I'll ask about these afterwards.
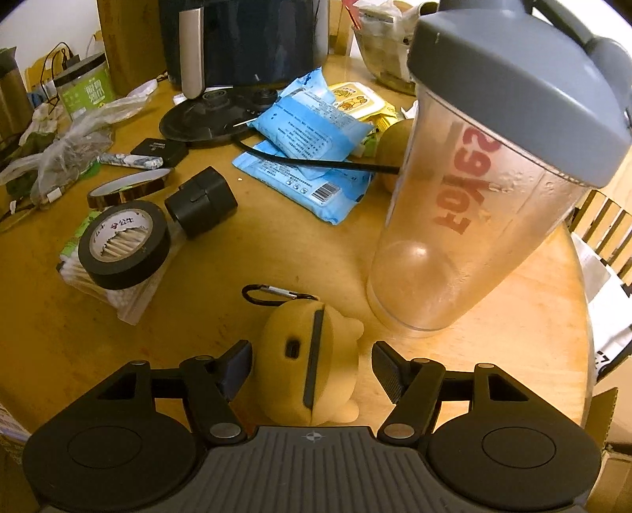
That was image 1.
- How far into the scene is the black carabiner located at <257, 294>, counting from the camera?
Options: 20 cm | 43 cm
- 20 cm
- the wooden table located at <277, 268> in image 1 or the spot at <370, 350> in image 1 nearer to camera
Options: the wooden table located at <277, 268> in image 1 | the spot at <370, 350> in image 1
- the spot at <370, 350> in image 1
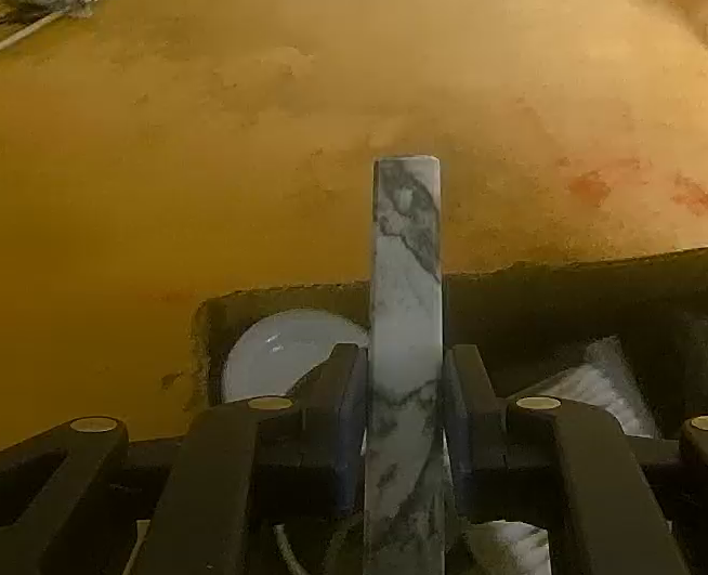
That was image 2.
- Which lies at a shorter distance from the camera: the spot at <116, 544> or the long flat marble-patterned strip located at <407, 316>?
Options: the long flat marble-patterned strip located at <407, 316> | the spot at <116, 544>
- the spot at <116, 544>
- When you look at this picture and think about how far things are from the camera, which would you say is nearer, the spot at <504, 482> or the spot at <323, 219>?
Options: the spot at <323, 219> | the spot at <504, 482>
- the spot at <504, 482>
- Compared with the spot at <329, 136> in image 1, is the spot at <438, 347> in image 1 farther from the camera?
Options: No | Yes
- No
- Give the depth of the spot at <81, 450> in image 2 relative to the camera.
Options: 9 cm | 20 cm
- 9 cm
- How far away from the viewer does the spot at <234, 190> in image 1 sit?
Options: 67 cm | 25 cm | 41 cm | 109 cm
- 25 cm
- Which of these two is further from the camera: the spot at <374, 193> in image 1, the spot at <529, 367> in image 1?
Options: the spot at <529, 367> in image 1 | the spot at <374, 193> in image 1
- the spot at <374, 193> in image 1
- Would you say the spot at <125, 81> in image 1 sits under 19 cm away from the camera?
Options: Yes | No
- No
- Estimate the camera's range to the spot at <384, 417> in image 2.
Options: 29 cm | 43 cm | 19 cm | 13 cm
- 13 cm
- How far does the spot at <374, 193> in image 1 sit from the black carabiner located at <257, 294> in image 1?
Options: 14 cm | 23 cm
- 14 cm
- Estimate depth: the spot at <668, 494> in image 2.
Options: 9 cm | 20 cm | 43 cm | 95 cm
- 9 cm
